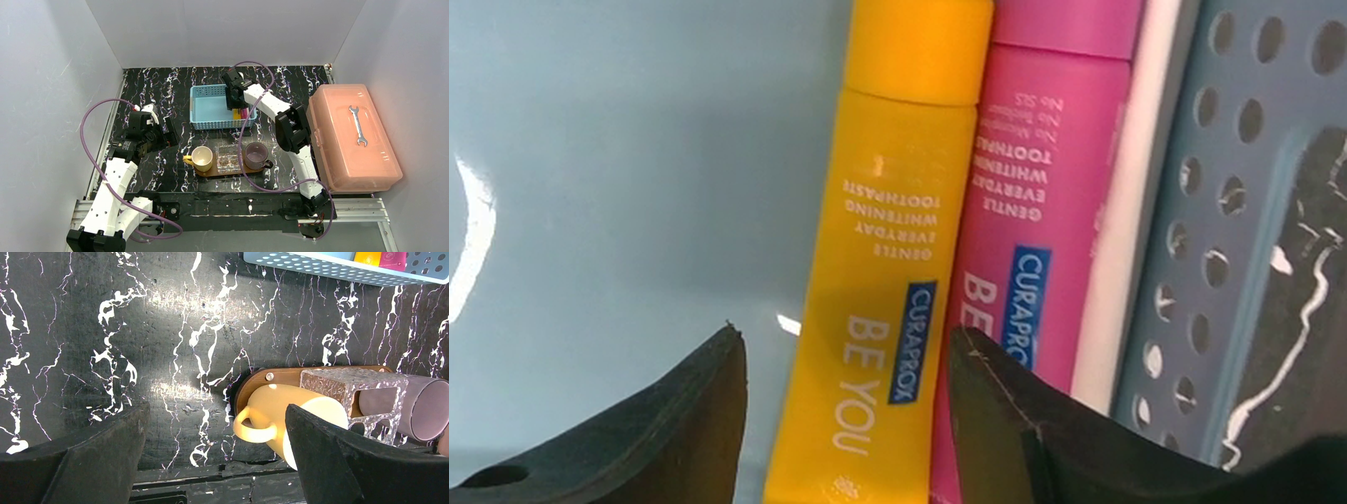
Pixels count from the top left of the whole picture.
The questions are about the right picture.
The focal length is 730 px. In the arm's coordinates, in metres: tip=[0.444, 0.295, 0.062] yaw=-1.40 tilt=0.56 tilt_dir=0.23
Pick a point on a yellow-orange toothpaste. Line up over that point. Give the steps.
Yellow-orange toothpaste: at (883, 254)
Going straight down, the gripper lands at: (849, 315)
Error right in the image: about 0.007 m
Error up in the image: about 0.015 m
Image right, in the arm's axes = (cos(yaw), sin(yaw)) = (cos(-1.40), sin(-1.40)) = (0.170, -0.985)
Image up, in the arm's axes = (-sin(yaw), cos(yaw)) = (0.985, 0.170)
Move = error right * image right + error up * image up = 0.007 * (0.170, -0.985) + 0.015 * (0.985, 0.170) = (0.016, -0.004) m
Target = tip + move = (0.444, 0.295) + (0.016, -0.004) = (0.460, 0.291) m
Length of the move = sqrt(0.016^2 + (-0.004)^2) = 0.016 m
Lined up already (within 0.02 m)? 0.016 < 0.02, so yes
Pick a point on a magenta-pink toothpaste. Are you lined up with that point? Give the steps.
Magenta-pink toothpaste: at (1041, 171)
Going straight down, the gripper lands at: (849, 315)
Error right in the image: about 0.038 m
Error up in the image: about 0.033 m
Image right, in the arm's axes = (cos(yaw), sin(yaw)) = (cos(-1.40), sin(-1.40)) = (0.170, -0.985)
Image up, in the arm's axes = (-sin(yaw), cos(yaw)) = (0.985, 0.170)
Move = error right * image right + error up * image up = 0.038 * (0.170, -0.985) + 0.033 * (0.985, 0.170) = (0.039, -0.032) m
Target = tip + move = (0.444, 0.295) + (0.039, -0.032) = (0.483, 0.263) m
Length of the move = sqrt(0.039^2 + (-0.032)^2) = 0.050 m
Lined up (within 0.02 m)? 0.050 >= 0.02, so no
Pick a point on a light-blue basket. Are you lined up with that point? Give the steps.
Light-blue basket: at (483, 88)
Going straight down, the gripper lands at: (849, 315)
Error right in the image: about -0.086 m
Error up in the image: about 0.046 m
Image right, in the arm's axes = (cos(yaw), sin(yaw)) = (cos(-1.40), sin(-1.40)) = (0.170, -0.985)
Image up, in the arm's axes = (-sin(yaw), cos(yaw)) = (0.985, 0.170)
Move = error right * image right + error up * image up = -0.086 * (0.170, -0.985) + 0.046 * (0.985, 0.170) = (0.031, 0.093) m
Target = tip + move = (0.444, 0.295) + (0.031, 0.093) = (0.475, 0.388) m
Length of the move = sqrt(0.031^2 + 0.093^2) = 0.098 m
Lined up (within 0.02 m)? 0.098 >= 0.02, so no
